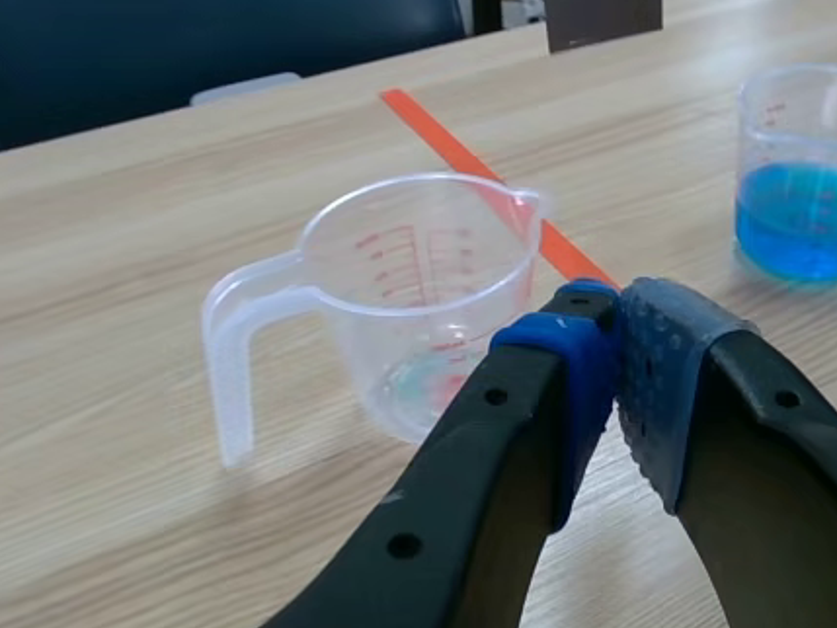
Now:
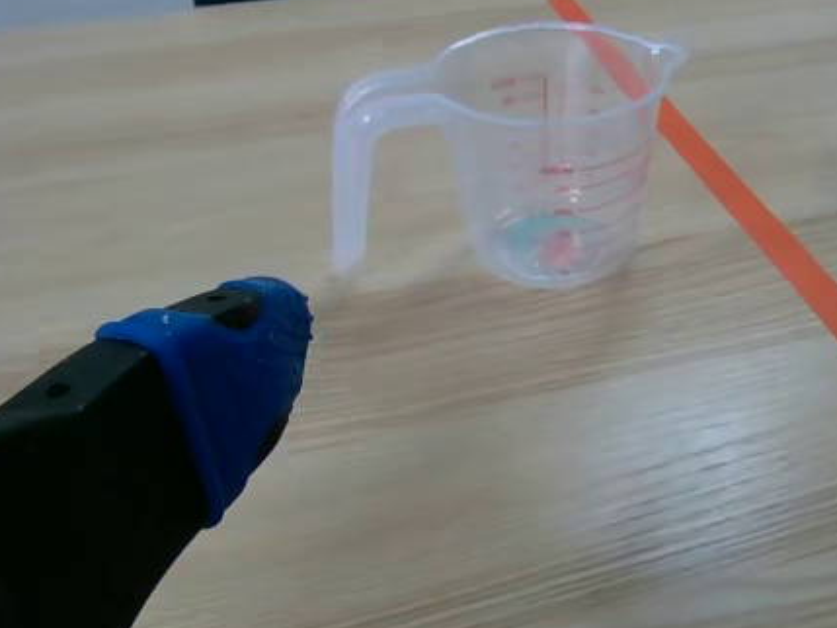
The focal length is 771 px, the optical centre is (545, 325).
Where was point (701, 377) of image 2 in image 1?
[620, 509]
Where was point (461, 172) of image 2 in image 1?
[347, 353]
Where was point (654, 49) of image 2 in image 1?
[517, 198]
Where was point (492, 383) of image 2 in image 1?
hidden
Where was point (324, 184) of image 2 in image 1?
[189, 355]
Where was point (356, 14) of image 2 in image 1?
[179, 140]
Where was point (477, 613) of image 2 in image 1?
out of view
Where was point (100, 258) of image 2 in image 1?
out of view
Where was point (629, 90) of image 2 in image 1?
[497, 233]
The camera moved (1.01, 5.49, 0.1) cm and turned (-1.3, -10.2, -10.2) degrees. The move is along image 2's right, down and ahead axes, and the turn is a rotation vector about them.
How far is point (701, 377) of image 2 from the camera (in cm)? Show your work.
In image 1: (620, 509)
Lens distortion: small
Without the rotation = (620, 509) rotated by (1.3, 10.2, 10.2) degrees = (727, 519)
Shift in y = 519 - 377 = 142 px
Pixels from centre = 519 - 325 = 194 px
Depth = (focal length * move down - pixels from centre * move ahead) / shift = (771 * 5.49 - 194 * 0.1) / 142 = (4232.79 - 19.4) / 142 = 4213.39 / 142 = 29.7 cm
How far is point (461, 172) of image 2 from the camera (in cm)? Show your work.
In image 1: (347, 353)
Lens distortion: small
Without the rotation = (347, 353) rotated by (1.3, 10.2, 10.2) degrees = (487, 313)
Shift in y = 313 - 172 = 141 px
Pixels from centre = 313 - 325 = -12 px
Depth = (focal length * move down - pixels from centre * move ahead) / shift = (771 * 5.49 - (-12) * 0.1) / 141 = (4232.79 - (-1.2)) / 141 = 4233.99 / 141 = 30.0 cm
